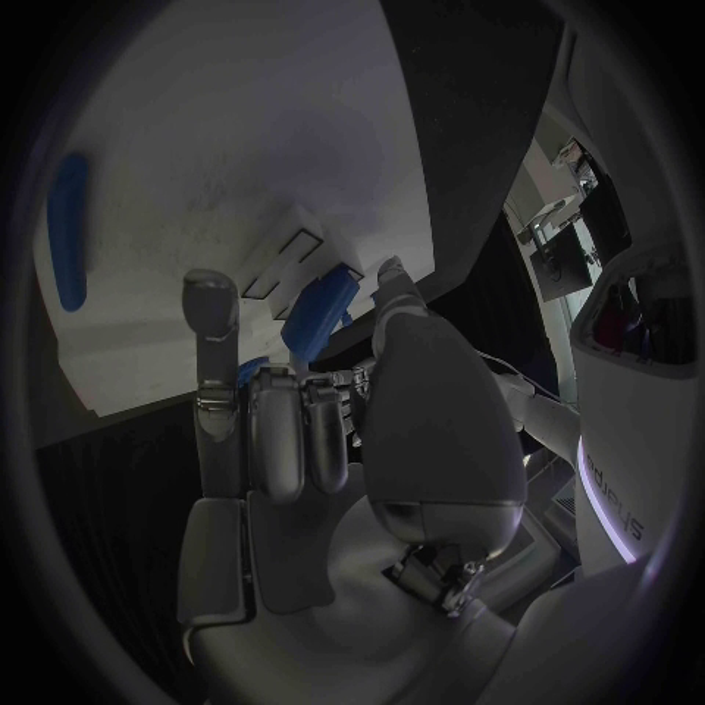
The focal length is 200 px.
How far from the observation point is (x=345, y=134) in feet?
0.21

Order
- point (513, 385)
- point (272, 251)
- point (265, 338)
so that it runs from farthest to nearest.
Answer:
1. point (513, 385)
2. point (265, 338)
3. point (272, 251)

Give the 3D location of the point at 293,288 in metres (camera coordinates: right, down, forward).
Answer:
(-0.037, -0.035, 0.131)

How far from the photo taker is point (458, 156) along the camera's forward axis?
0.09m

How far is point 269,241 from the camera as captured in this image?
0.10m

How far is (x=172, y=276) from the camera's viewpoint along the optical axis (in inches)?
3.07

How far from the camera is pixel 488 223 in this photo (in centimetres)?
21.5

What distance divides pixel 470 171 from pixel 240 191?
0.16 m

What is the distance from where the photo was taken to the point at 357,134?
6.5 centimetres

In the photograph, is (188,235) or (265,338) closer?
(188,235)

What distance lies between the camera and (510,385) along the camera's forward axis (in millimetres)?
435

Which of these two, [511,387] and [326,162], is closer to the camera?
[326,162]

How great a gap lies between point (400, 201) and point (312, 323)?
0.299 ft

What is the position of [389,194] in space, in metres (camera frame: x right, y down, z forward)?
(0.028, -0.080, 0.108)

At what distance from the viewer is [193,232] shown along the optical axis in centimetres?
6.7

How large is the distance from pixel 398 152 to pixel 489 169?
10.3 centimetres

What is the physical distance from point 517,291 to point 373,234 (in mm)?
1350

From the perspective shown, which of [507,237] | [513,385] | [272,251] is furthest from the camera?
[507,237]

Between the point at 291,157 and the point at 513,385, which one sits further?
the point at 513,385

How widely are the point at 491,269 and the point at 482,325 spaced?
11.58 inches

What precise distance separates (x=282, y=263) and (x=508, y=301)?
4.552 feet

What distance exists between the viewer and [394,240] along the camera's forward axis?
162mm

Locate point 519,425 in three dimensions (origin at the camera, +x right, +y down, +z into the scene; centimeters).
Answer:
(46.0, 15.5, 39.5)
